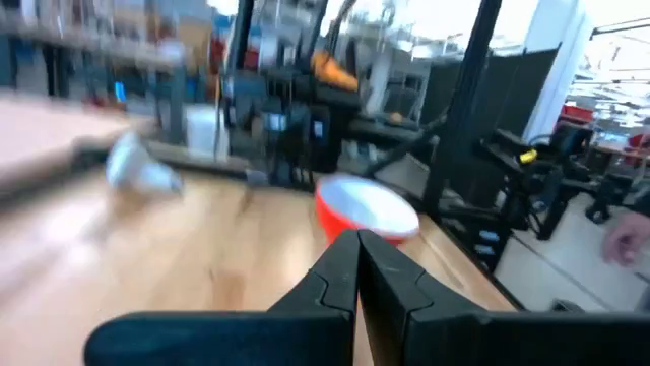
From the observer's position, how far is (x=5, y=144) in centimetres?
65.4

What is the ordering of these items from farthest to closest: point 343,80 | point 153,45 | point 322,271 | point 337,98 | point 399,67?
point 399,67 > point 153,45 > point 343,80 > point 337,98 > point 322,271

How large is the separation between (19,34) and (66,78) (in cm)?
52.8

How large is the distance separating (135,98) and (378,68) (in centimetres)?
273.1

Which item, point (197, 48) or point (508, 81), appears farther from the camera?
point (508, 81)

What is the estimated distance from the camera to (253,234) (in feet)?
1.744

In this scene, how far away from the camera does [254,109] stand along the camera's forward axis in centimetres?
57.5

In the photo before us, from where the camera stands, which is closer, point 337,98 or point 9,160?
point 9,160

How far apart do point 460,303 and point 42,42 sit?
12.293ft

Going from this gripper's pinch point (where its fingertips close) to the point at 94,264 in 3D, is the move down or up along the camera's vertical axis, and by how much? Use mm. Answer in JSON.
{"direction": "down", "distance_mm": 72}

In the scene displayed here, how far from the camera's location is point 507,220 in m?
0.856

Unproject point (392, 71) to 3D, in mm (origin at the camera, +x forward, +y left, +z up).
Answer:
(4119, -812, 1436)

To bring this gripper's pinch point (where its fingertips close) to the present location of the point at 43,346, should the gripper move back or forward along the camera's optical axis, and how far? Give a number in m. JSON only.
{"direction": "forward", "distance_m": 0.160}

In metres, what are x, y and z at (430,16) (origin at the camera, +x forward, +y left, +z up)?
(3.961, -1.241, 2.053)

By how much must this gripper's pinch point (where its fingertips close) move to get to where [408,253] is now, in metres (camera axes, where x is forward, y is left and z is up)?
(0.473, -0.133, -0.100)

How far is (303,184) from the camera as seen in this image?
2.580ft

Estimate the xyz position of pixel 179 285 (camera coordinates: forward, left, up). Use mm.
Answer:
(376, 171, -114)

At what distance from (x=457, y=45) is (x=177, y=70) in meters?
3.284

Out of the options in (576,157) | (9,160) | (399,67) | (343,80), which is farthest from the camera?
(399,67)

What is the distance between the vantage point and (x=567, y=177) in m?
0.701

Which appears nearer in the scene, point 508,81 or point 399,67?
point 508,81

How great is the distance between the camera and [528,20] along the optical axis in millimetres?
3442

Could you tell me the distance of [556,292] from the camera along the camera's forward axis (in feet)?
7.681

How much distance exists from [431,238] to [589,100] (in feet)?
12.085

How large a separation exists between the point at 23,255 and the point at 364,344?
39.3cm

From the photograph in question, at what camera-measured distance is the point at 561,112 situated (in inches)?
130.87

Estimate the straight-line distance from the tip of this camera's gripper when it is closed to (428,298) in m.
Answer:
0.049
